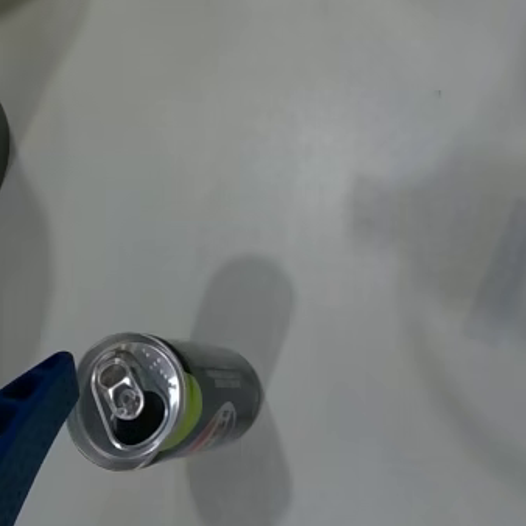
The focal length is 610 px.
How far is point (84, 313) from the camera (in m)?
0.37
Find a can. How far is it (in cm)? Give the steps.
Pixel: (128, 402)
Endpoints: (155, 461), (177, 342)
Apparent span = sqrt((177 - 155)^2 + (461 - 342)^2) = 121 px
Actual span: about 4.6 cm
Depth = focal length * actual span / apparent span = 610 * 4.6 / 121 = 23.2 cm
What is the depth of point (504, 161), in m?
0.34
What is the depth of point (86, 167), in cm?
39.9
